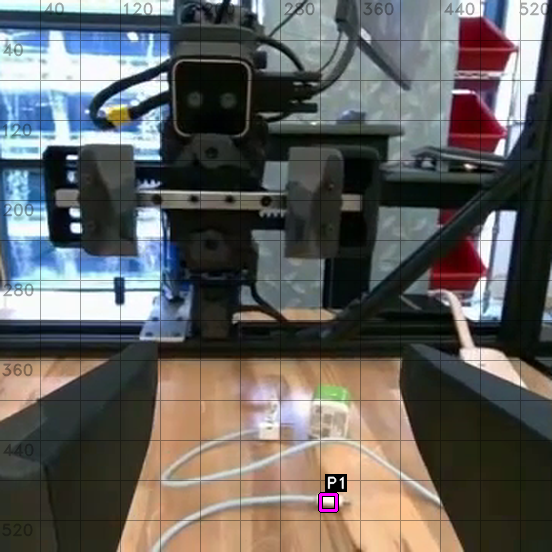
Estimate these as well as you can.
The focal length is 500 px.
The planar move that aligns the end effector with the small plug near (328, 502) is 2.1 inches right and 8.1 inches down.
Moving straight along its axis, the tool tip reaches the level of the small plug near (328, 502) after 6.9 inches.
